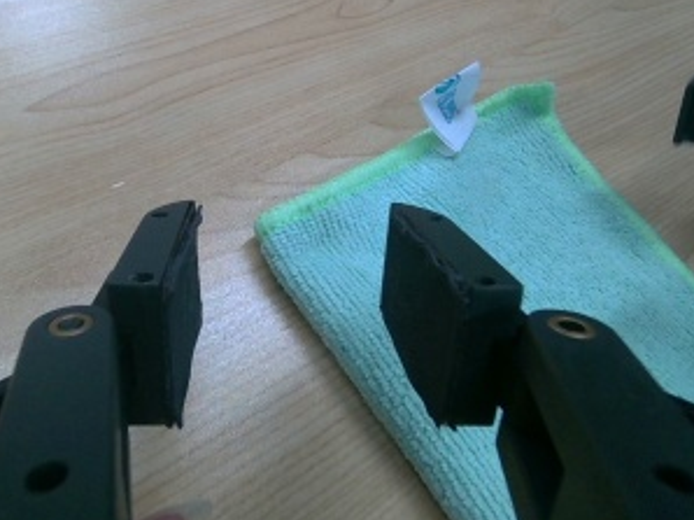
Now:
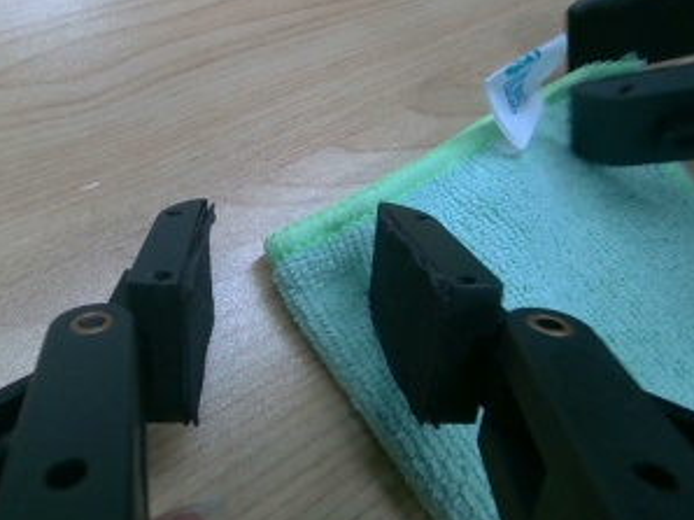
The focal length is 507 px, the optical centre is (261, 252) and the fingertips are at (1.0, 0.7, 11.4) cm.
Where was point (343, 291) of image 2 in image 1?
[316, 257]
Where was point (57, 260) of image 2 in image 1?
[94, 239]
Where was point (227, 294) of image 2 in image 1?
[223, 267]
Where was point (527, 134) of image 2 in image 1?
[462, 139]
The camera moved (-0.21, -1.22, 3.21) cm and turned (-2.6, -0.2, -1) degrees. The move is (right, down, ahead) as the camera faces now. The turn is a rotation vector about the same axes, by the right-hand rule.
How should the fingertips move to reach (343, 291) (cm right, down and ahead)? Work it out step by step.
Same point in image 1: (316, 257)
Lens distortion: small
With the camera's turn undone = (316, 257) rotated by (2.6, 0.2, 1) degrees = (318, 235)
Parallax in y = 235 - 291 = -56 px
Pixels from centre = 235 - 252 = -17 px
Depth = (focal length * move down - pixels from centre * move ahead) / parallax = (507 * (-1.22) - (-17) * 3.21) / (-56) = (-618.54 - (-54.57)) / (-56) = -563.97 / (-56) = 10.1 cm
Right of the camera = (x - centre x) * depth / focal length = (343 - 261) * 10.1 / 507 = 1.6 cm
Down from the camera = (y - centre y) * depth / focal length = (291 - 252) * 10.1 / 507 = 0.8 cm
From the fingertips = (right, down, depth) - fingertips = (1.6, 0.8, 10.1) - (1.0, 0.7, 11.4) = (0.6, 0.1, -1.3) cm
Is that point where the fingertips would close? yes
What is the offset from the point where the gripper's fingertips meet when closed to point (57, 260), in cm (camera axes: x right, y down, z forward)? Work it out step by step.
Same point in image 1: (94, 239)
Lens distortion: small
With the camera's turn undone = (94, 239) rotated by (2.6, 0.2, 1) degrees = (96, 213)
Parallax in y = 213 - 260 = -47 px
Pixels from centre = 213 - 252 = -39 px
Depth = (focal length * move down - pixels from centre * move ahead) / parallax = (507 * (-1.22) - (-39) * 3.21) / (-47) = (-618.54 - (-125.19)) / (-47) = -493.35 / (-47) = 10.5 cm
Right of the camera = (x - centre x) * depth / focal length = (57 - 261) * 10.5 / 507 = -4.2 cm
Down from the camera = (y - centre y) * depth / focal length = (260 - 252) * 10.5 / 507 = 0.2 cm
From the fingertips = (right, down, depth) - fingertips = (-4.2, 0.2, 10.5) - (1.0, 0.7, 11.4) = (-5.2, -0.5, -0.9) cm
Is that point where the fingertips would close? no
